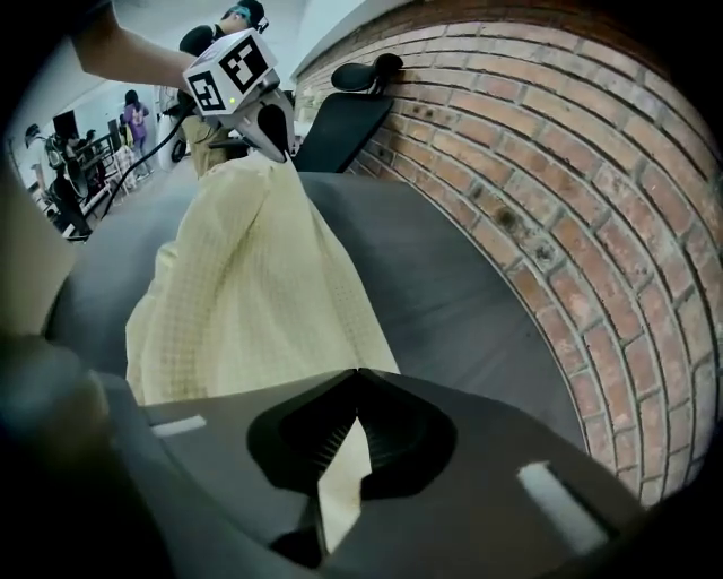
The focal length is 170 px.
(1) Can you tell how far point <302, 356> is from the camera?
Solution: 11.7 cm
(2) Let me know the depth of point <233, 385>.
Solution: 9.1 cm
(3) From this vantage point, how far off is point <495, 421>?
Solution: 4.0 cm
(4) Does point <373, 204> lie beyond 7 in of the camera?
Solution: yes
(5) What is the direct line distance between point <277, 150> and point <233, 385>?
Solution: 30.5 cm
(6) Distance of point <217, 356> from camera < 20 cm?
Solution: yes
